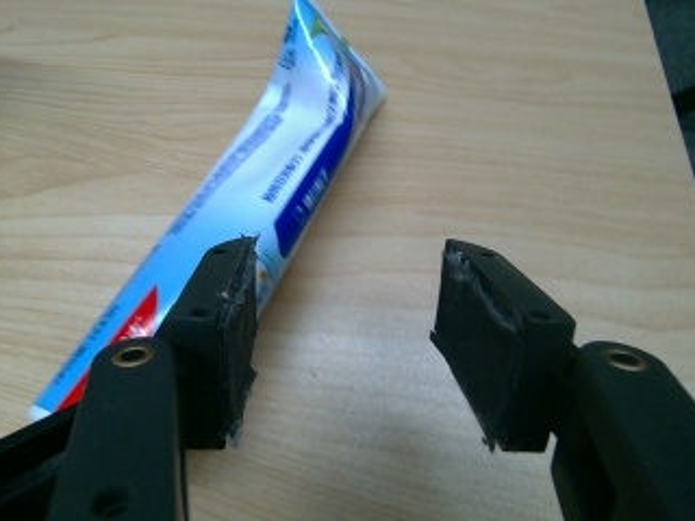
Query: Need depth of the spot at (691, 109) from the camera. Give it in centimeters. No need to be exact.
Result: 134
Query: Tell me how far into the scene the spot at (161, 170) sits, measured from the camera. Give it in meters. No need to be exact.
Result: 0.19
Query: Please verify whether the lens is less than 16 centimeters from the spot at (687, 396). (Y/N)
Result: Y
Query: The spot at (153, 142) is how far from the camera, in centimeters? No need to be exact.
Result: 20
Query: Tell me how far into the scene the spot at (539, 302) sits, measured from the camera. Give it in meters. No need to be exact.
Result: 0.08
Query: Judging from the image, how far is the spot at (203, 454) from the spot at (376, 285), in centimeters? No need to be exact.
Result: 7
